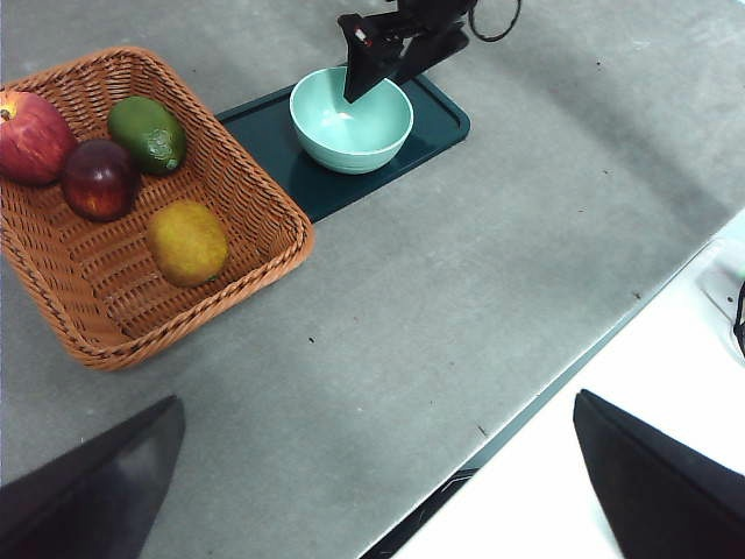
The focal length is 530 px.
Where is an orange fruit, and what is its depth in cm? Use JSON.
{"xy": [185, 241], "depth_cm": 41.1}
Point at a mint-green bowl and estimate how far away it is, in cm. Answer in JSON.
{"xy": [350, 122], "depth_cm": 56.5}
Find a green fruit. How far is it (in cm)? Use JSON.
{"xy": [149, 132], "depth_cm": 45.7}
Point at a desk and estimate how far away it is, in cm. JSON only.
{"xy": [467, 268], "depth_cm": 50.7}
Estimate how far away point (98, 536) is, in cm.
9.1
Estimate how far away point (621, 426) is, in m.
0.102
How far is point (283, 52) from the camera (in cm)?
62.8
